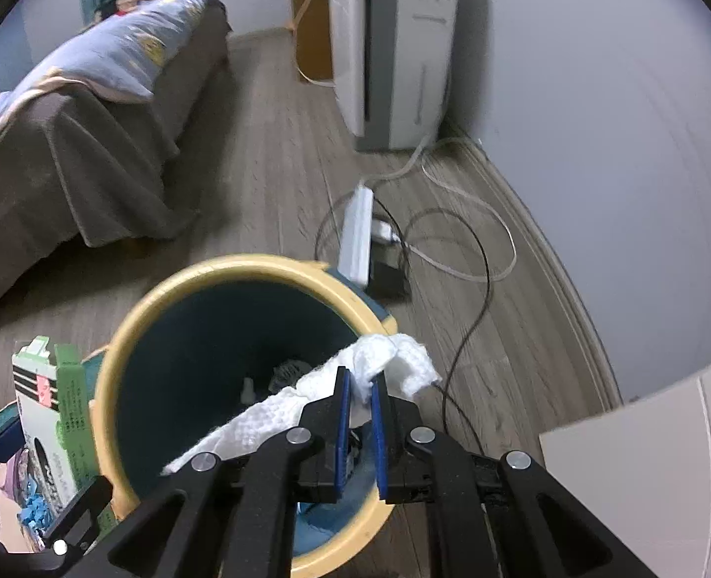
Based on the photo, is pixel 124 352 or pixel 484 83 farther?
pixel 484 83

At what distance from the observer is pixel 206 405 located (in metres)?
0.327

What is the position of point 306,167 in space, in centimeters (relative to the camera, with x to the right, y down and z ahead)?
(-12.6, -31.4, 73.6)

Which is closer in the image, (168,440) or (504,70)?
(168,440)

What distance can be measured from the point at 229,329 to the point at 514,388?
43.7cm

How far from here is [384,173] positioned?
0.717m

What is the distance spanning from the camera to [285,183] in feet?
2.305

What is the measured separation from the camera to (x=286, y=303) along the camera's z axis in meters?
0.265

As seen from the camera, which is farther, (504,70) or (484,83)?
(484,83)

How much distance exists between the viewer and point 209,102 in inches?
41.48

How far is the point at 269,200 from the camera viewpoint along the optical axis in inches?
26.47

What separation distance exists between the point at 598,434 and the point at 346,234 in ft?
1.733

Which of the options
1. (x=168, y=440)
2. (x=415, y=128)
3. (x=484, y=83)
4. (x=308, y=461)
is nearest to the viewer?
(x=308, y=461)

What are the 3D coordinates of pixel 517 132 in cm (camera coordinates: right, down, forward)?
(33.0, -32.8, 50.6)

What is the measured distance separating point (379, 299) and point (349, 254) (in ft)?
0.305

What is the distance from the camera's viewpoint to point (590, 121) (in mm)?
316

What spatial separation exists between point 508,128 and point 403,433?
26.45 inches

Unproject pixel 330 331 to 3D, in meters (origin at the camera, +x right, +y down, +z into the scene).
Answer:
(-0.022, 0.037, 0.264)

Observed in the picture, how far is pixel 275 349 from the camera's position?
355 mm

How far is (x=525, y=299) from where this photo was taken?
1.727ft

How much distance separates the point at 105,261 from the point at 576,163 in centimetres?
104.9

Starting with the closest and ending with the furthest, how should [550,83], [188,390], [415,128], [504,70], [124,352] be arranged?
[124,352]
[188,390]
[550,83]
[504,70]
[415,128]

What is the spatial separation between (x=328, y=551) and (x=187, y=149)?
1092 millimetres
